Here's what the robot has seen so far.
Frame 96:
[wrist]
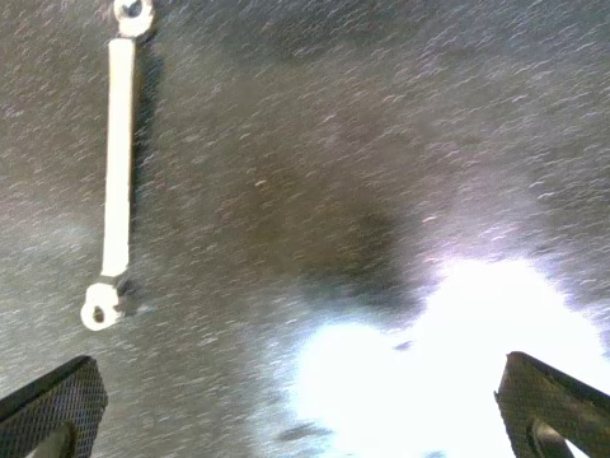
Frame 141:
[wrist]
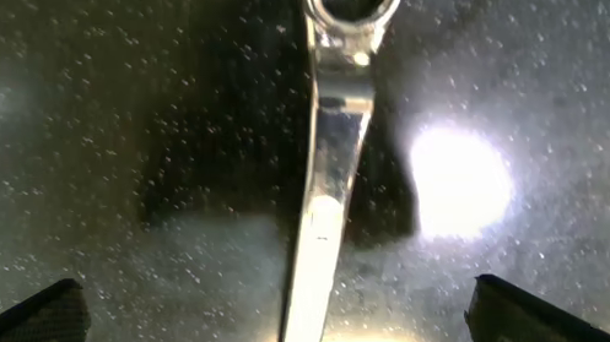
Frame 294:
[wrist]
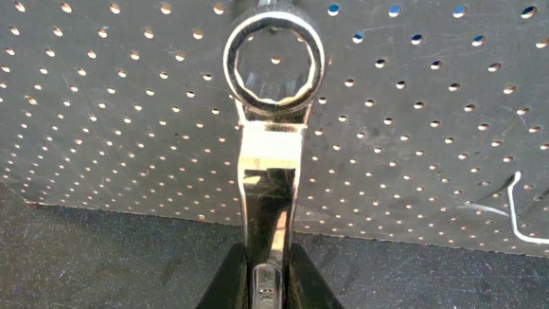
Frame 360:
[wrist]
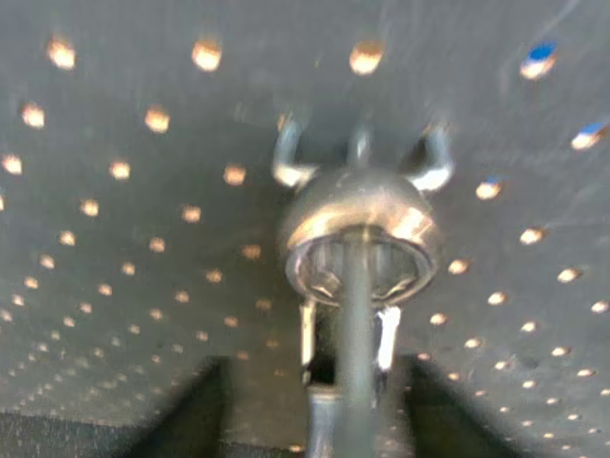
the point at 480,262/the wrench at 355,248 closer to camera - the wrench at 355,248
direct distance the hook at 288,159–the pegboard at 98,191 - 5.0 cm
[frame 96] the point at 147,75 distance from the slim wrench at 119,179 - 6.4 cm
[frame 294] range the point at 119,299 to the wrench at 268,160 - 27.6 cm
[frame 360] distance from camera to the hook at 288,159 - 7.6 cm
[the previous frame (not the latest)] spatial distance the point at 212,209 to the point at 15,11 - 20.3 cm
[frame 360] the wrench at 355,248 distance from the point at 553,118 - 4.0 cm
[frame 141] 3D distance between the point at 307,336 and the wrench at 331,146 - 6.1 cm
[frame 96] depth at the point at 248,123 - 22.9 cm
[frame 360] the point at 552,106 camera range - 6.7 cm
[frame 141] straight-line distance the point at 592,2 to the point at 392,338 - 11.1 cm
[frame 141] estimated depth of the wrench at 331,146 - 9.8 cm
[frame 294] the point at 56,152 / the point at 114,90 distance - 10.8 cm
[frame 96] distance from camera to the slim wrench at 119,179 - 23.2 cm
